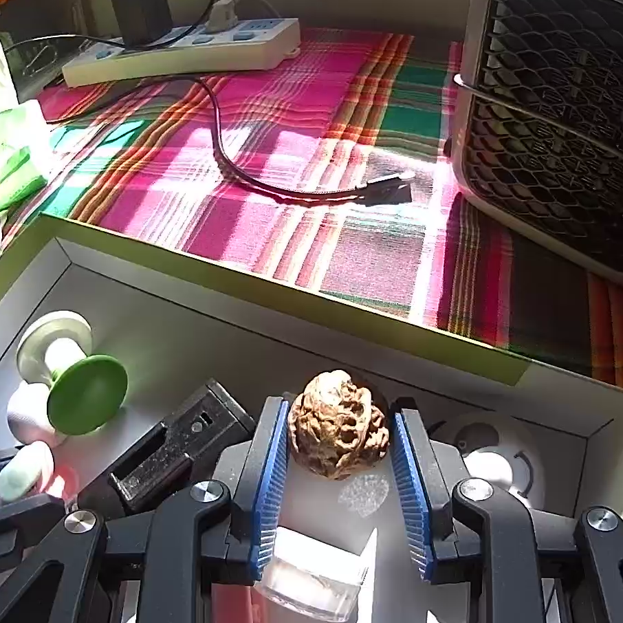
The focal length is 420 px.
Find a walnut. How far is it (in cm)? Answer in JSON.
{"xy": [337, 424], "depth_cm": 10.5}
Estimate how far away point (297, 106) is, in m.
0.259
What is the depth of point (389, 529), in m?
0.112
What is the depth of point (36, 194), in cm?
22.6
